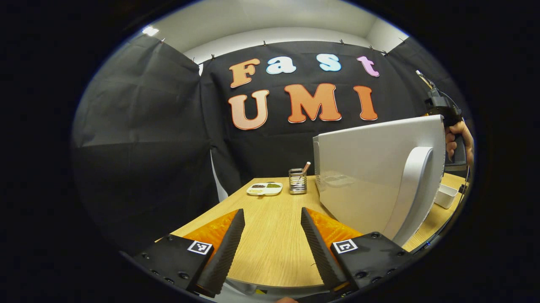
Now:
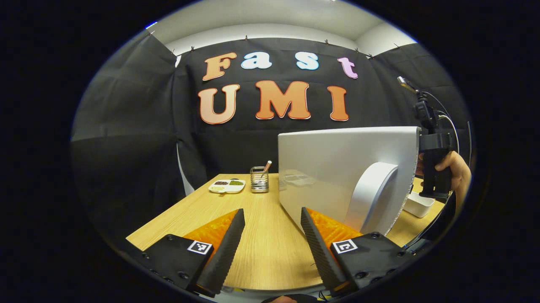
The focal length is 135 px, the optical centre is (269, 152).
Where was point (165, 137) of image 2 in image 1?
[198, 143]
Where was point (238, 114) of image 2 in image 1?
[270, 119]
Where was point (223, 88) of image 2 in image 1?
[253, 94]
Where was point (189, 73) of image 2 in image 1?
[215, 80]
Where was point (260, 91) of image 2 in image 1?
[289, 96]
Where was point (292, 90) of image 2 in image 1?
[321, 92]
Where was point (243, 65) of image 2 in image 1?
[268, 70]
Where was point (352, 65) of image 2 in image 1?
[371, 63]
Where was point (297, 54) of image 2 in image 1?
[318, 57]
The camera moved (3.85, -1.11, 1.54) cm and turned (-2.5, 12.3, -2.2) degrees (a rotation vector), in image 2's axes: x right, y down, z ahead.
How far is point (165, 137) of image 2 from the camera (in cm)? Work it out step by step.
Same point in image 1: (198, 143)
Lens distortion: too large to triangulate
Depth by eye ~ 71.4 cm
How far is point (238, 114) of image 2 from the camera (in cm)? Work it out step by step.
Same point in image 1: (270, 119)
Lens distortion: too large to triangulate
Depth by eye ~ 84.1 cm
